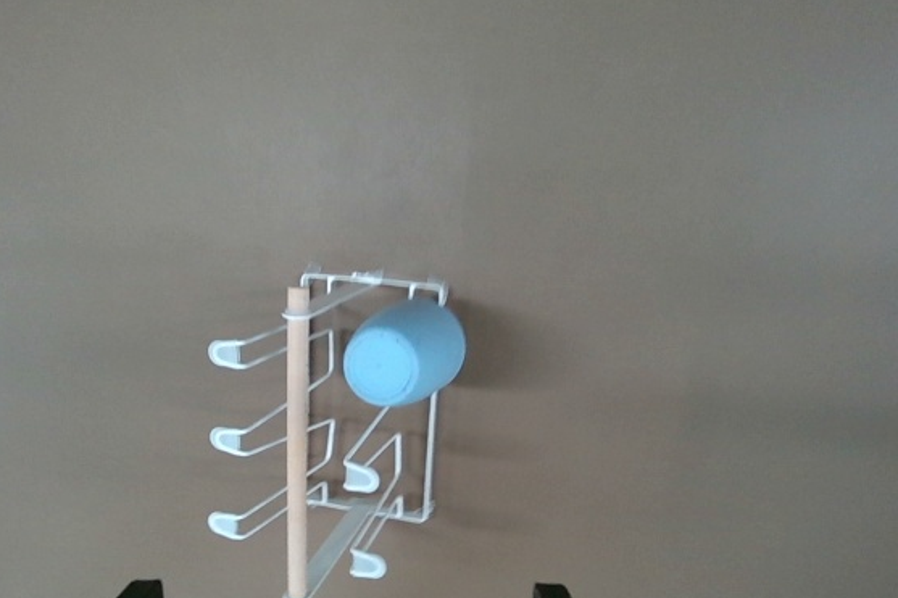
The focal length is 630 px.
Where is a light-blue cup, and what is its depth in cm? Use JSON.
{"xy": [402, 353], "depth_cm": 40.6}
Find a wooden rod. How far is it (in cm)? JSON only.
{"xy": [297, 476], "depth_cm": 43.6}
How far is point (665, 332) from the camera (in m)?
0.51
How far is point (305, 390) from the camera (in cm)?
42.1
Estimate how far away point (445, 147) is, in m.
0.52
